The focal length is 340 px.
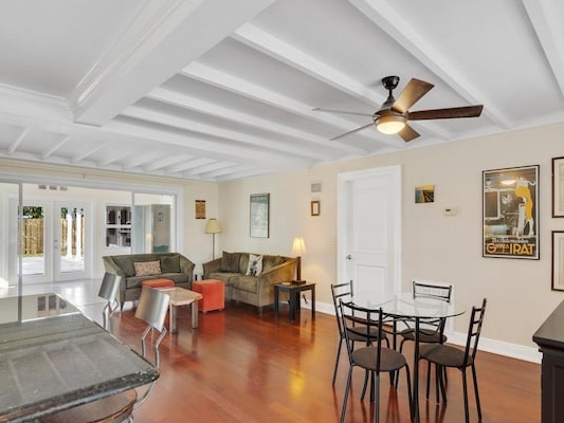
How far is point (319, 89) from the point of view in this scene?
285 cm

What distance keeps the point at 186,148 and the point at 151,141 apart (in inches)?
17.9

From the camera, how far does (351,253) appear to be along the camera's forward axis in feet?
16.7

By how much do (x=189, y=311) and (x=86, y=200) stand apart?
15.7 feet

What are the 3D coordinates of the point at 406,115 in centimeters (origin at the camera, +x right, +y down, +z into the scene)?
(91, -69, 245)

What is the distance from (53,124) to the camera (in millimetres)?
3349

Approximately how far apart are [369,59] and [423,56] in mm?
359

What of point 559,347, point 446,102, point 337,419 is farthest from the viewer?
point 446,102

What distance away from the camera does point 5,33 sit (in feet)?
7.26

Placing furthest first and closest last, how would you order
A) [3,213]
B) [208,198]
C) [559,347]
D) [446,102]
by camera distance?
[208,198] > [3,213] > [446,102] > [559,347]

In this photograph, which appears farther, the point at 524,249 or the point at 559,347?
the point at 524,249

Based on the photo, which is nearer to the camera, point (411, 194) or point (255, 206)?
point (411, 194)

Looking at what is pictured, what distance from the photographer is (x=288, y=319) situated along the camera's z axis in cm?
502

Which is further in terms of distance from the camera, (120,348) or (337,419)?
(337,419)

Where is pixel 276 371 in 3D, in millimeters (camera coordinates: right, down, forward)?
(-46, 1522, 3168)

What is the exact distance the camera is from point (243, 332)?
4.41 meters

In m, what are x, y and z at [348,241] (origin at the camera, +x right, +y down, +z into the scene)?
(1.03, 0.47, 5.14)

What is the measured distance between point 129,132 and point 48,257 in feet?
20.1

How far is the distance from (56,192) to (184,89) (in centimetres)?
690

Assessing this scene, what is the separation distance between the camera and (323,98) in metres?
3.05

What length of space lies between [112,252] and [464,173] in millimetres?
8302

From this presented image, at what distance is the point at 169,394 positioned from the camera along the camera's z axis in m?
2.75

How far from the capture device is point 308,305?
225 inches
